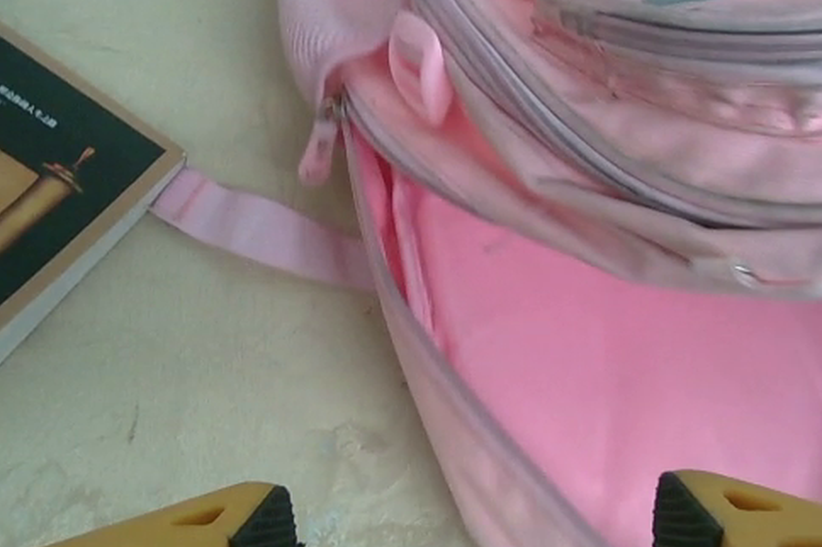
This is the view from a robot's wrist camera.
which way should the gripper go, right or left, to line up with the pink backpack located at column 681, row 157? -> right
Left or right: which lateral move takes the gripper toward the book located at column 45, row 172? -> left
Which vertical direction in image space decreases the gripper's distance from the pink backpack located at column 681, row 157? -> up
